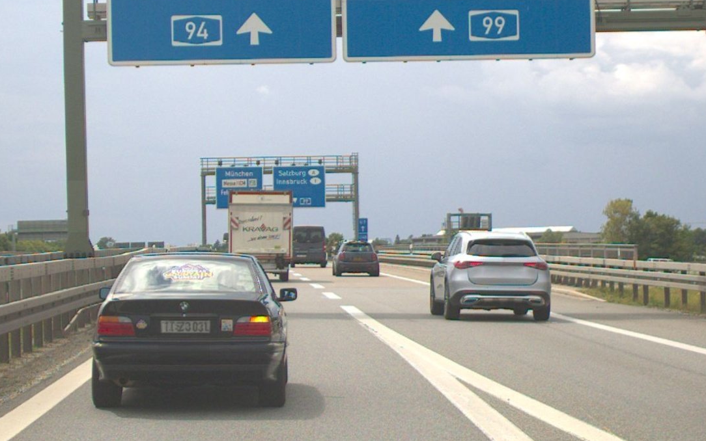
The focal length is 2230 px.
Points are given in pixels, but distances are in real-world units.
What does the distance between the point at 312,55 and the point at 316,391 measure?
2587 centimetres

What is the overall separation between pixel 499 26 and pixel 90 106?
8749 mm

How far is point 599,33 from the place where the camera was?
4699 centimetres

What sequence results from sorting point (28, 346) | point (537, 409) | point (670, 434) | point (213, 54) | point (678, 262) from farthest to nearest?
1. point (678, 262)
2. point (213, 54)
3. point (28, 346)
4. point (537, 409)
5. point (670, 434)

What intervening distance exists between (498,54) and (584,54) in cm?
182

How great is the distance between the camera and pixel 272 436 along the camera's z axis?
1663 cm

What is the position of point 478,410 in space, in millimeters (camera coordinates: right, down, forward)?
(1081, 1626, 19219)

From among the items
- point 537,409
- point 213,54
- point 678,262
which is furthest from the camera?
point 678,262

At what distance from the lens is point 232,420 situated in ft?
59.7

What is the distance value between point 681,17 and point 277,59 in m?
8.62

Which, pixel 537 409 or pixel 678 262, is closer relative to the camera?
pixel 537 409

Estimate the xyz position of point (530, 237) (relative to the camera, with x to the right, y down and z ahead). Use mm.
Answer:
(3141, 308, 39482)

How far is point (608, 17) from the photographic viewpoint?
47013 mm

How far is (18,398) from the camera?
21.4 meters

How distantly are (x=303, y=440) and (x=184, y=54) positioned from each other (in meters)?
30.8

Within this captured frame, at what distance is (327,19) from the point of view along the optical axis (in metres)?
46.7

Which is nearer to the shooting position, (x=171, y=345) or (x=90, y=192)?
(x=171, y=345)

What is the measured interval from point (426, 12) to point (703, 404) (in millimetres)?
27337

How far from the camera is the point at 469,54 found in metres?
46.9

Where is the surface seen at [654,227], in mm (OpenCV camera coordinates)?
(7107, 170, 52737)

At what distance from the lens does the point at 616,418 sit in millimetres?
18522

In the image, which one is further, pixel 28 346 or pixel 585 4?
pixel 585 4

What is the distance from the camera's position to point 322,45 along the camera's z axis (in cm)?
4674
